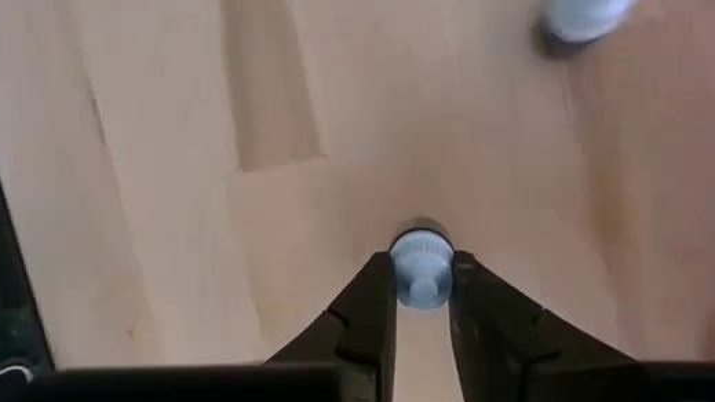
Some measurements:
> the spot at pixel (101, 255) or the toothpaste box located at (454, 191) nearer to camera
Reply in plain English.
I can't tell, because I don't see any toothpaste box.
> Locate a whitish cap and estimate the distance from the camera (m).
(419, 273), 0.101 m
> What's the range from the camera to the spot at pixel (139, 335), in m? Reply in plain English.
The distance between the camera and the spot at pixel (139, 335) comes out to 0.178 m.
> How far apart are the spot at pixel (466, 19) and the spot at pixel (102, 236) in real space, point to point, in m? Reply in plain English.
The distance of the spot at pixel (466, 19) from the spot at pixel (102, 236) is about 0.154 m.
